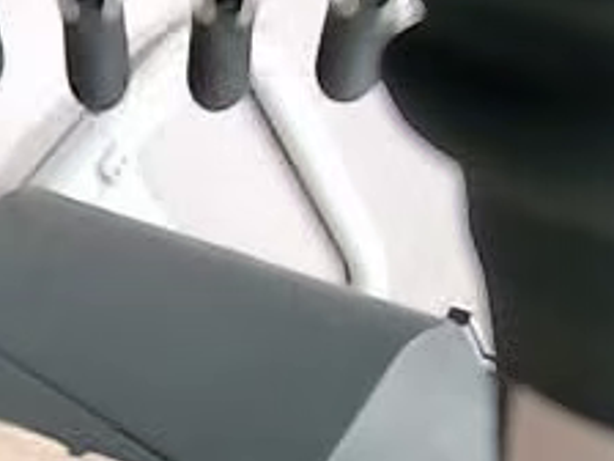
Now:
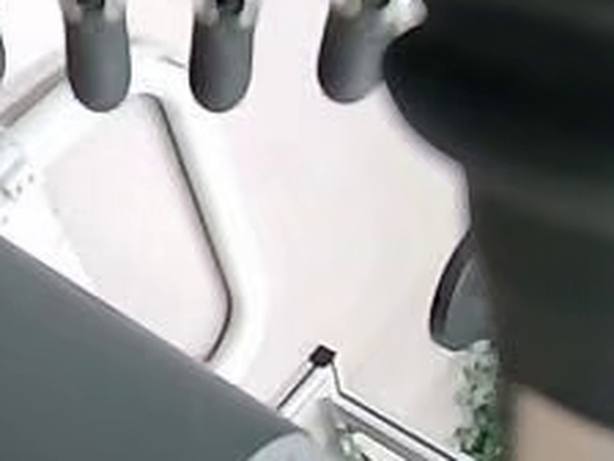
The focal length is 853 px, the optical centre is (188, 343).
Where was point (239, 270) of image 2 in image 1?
[348, 230]
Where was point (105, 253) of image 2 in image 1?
[210, 232]
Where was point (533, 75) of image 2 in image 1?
on the gripper
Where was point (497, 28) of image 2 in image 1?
on the gripper
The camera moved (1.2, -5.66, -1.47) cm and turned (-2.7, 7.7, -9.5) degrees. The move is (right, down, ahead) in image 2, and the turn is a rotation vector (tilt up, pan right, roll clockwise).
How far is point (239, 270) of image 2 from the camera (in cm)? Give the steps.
In image 1: (348, 230)
Lens distortion: small
Without the rotation = (348, 230) rotated by (2.7, -7.7, 9.5) degrees = (252, 210)
Parallax in y = 210 - 270 = -60 px
Pixels from centre = 210 - 343 = -133 px
Depth = (focal length * move down - pixels from centre * move ahead) / parallax = (853 * (-5.66) - (-133) * (-1.47)) / (-60) = (-4827.98 - 195.51) / (-60) = -5023.49 / (-60) = 83.7 cm
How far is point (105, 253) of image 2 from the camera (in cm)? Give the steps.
In image 1: (210, 232)
Lens distortion: small
Without the rotation = (210, 232) rotated by (2.7, -7.7, 9.5) degrees = (117, 186)
Parallax in y = 186 - 253 = -67 px
Pixels from centre = 186 - 343 = -157 px
Depth = (focal length * move down - pixels from centre * move ahead) / parallax = (853 * (-5.66) - (-157) * (-1.47)) / (-67) = (-4827.98 - 230.79) / (-67) = -5058.77 / (-67) = 75.5 cm
